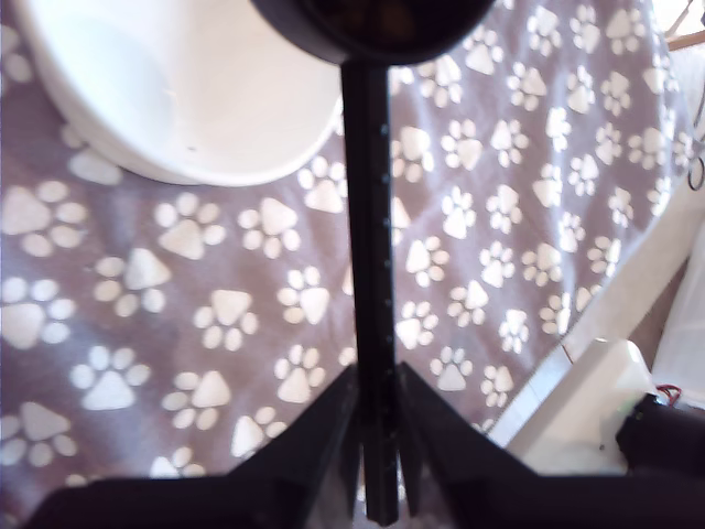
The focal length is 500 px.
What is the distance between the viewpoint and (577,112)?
1.222 ft

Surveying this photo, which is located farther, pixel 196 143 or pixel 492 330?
pixel 492 330

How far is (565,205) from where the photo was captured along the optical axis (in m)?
0.376

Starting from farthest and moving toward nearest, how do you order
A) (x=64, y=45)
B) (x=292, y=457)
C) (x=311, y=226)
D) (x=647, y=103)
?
(x=647, y=103) → (x=311, y=226) → (x=64, y=45) → (x=292, y=457)

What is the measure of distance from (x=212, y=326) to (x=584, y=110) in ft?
1.015

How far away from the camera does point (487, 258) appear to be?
1.131ft

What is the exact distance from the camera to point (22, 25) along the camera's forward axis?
206 mm

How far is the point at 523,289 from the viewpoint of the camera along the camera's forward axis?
1.195ft

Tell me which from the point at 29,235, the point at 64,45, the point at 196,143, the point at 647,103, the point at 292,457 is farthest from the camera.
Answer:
the point at 647,103

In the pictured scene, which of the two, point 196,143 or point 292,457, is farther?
point 196,143

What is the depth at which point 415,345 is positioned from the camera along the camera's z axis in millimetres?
322

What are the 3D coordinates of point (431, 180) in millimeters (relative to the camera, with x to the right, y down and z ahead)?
(45, -57, 315)

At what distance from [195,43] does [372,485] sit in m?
0.181

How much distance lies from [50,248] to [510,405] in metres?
0.309

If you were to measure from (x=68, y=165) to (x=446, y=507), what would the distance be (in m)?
0.217

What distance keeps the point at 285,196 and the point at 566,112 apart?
22.8 centimetres

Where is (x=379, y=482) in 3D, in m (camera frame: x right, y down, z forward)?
(0.005, 0.055, 0.131)

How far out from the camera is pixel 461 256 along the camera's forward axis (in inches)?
13.13

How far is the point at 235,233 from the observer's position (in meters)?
0.258

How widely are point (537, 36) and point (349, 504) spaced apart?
13.42 inches

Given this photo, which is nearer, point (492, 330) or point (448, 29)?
point (448, 29)

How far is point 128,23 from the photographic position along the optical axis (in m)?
0.180

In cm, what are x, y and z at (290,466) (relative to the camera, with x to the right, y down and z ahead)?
(-1.1, 3.2, 8.2)
